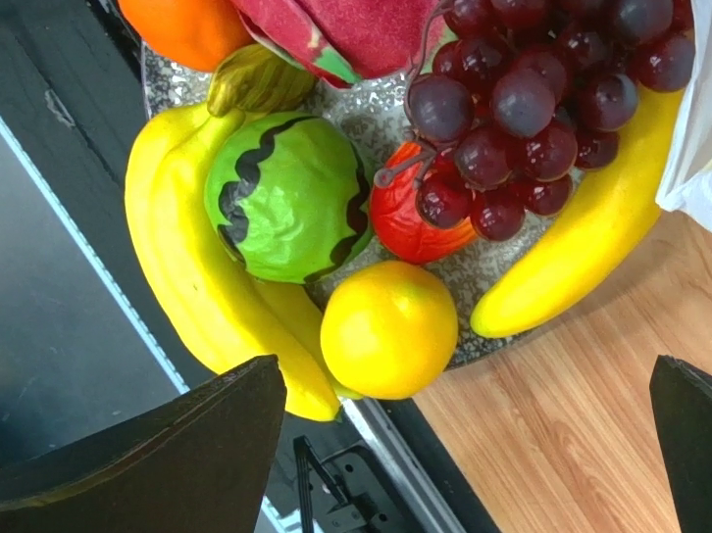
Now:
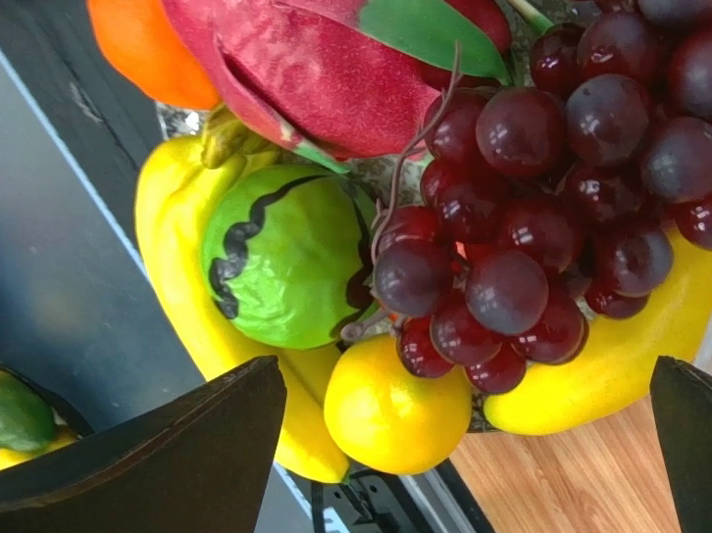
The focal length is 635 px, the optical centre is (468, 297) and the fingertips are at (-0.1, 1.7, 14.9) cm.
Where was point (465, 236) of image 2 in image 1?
[481, 82]
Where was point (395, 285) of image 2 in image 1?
[430, 111]
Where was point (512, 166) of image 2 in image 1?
[519, 11]
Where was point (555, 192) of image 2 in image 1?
[552, 37]
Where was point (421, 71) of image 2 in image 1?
out of view
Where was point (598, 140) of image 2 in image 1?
out of view
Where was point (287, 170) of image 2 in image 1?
[286, 115]
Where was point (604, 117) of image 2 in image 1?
out of view
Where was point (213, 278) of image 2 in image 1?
[224, 203]
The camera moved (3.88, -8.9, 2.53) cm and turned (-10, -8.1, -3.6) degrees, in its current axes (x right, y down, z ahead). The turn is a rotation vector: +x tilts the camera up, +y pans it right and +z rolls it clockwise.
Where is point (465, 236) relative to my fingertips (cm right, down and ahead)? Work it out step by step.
Same point in image 1: (481, 82)
Lens distortion: small
With the camera's turn undone = (481, 82) rotated by (10, 8.1, 3.6) degrees = (595, -51)
Shift in y = -51 - 236 = -287 px
Pixels from centre = -51 - 297 = -348 px
Depth = (focal length * move down - pixels from centre * move ahead) / shift = (635 * (-8.9) - (-348) * 2.53) / (-287) = (-5651.5 - (-880.44)) / (-287) = -4771.06 / (-287) = 16.6 cm
Right of the camera = (x - centre x) * depth / focal length = (465 - 468) * 16.6 / 635 = -0.1 cm
Down from the camera = (y - centre y) * depth / focal length = (236 - 297) * 16.6 / 635 = -1.6 cm
Offset = (right, down, depth) - fingertips = (-0.1, -1.6, 16.6) - (-0.1, 1.7, 14.9) = (0.0, -3.3, 1.7) cm
Between the fingers? no
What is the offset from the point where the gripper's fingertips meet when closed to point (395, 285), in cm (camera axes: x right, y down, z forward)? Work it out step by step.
Same point in image 1: (430, 111)
Lens distortion: small
With the camera's turn undone = (430, 111) rotated by (10, 8.1, 3.6) degrees = (537, -17)
Shift in y = -17 - 285 = -302 px
Pixels from centre = -17 - 297 = -314 px
Depth = (focal length * move down - pixels from centre * move ahead) / shift = (635 * (-8.9) - (-314) * 2.53) / (-302) = (-5651.5 - (-794.42)) / (-302) = -4857.08 / (-302) = 16.1 cm
Right of the camera = (x - centre x) * depth / focal length = (395 - 468) * 16.1 / 635 = -1.9 cm
Down from the camera = (y - centre y) * depth / focal length = (285 - 297) * 16.1 / 635 = -0.3 cm
Offset = (right, down, depth) - fingertips = (-1.9, -0.3, 16.1) - (-0.1, 1.7, 14.9) = (-1.8, -2.0, 1.2) cm
Between the fingers? no
